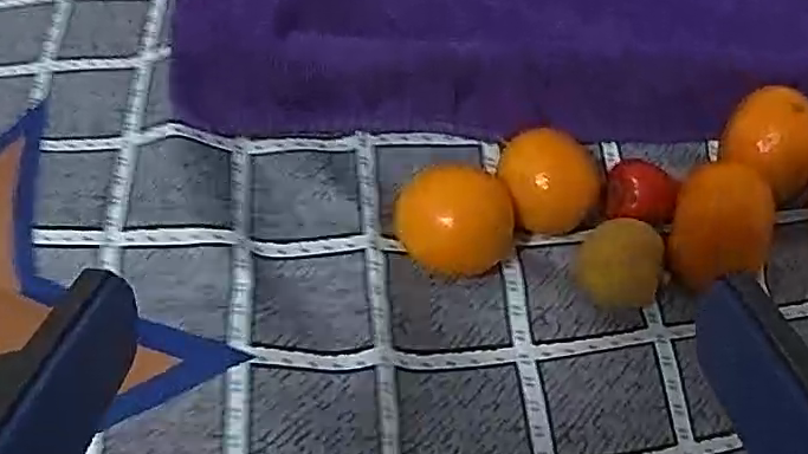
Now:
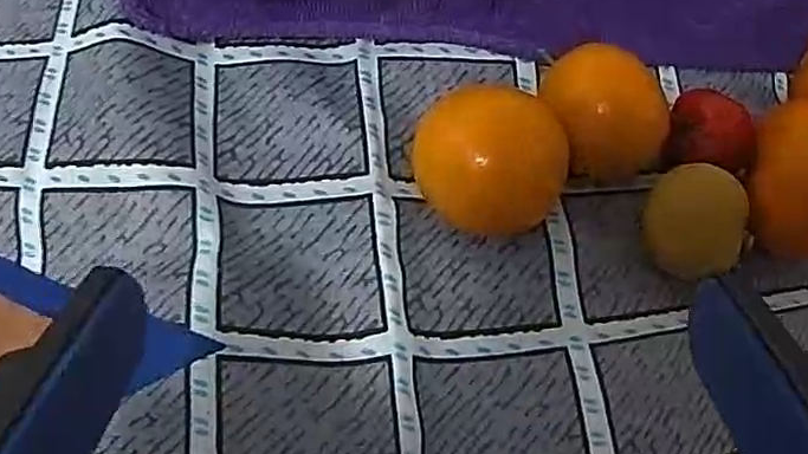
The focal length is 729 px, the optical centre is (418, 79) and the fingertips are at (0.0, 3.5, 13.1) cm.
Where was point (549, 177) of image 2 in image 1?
[499, 233]
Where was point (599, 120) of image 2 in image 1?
[537, 189]
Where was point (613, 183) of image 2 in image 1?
[557, 237]
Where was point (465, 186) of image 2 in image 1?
[432, 239]
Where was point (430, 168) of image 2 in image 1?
[406, 227]
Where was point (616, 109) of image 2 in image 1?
[553, 180]
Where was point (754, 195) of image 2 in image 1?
[669, 243]
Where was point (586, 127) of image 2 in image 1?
[528, 194]
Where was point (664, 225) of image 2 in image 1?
[594, 268]
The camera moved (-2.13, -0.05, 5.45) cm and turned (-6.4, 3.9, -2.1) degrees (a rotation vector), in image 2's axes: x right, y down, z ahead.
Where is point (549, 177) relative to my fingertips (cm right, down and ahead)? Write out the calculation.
In image 1: (499, 233)
Lens distortion: small
Corrected for the turn = (499, 233) rotated by (6.4, -3.9, 2.1) degrees = (444, 151)
Parallax in x = 444 - 549 = -105 px
Pixels from centre = 444 - 418 = 26 px
Depth = (focal length × move right - pixels from centre × move ahead) / parallax = (729 × (-2.13) - 26 × 5.45) / (-105) = (-1552.77 - 141.7) / (-105) = -1694.47 / (-105) = 16.1 cm
Right of the camera = (x - centre x) × depth / focal length = (549 - 418) × 16.1 / 729 = 2.9 cm
Down from the camera = (y - centre y) × depth / focal length = (177 - 79) × 16.1 / 729 = 2.2 cm
Offset = (right, down, depth) - fingertips = (2.9, 2.2, 16.1) - (0.0, 3.5, 13.1) = (2.9, -1.3, 3.0) cm
Would closing now pinch that exact spot? no
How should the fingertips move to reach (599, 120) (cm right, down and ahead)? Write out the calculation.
In image 1: (537, 189)
Lens distortion: small
Corrected for the turn = (537, 189) rotated by (6.4, -3.9, 2.1) degrees = (483, 109)
Parallax in x = 483 - 599 = -116 px
Pixels from centre = 483 - 418 = 65 px
Depth = (focal length × move right - pixels from centre × move ahead) / parallax = (729 × (-2.13) - 65 × 5.45) / (-116) = (-1552.77 - 354.25) / (-116) = -1907.02 / (-116) = 16.4 cm
Right of the camera = (x - centre x) × depth / focal length = (599 - 418) × 16.4 / 729 = 4.1 cm
Down from the camera = (y - centre y) × depth / focal length = (120 - 79) × 16.4 / 729 = 0.9 cm
Offset = (right, down, depth) - fingertips = (4.1, 0.9, 16.4) - (0.0, 3.5, 13.1) = (4.1, -2.6, 3.3) cm
Would closing now pinch that exact spot? no
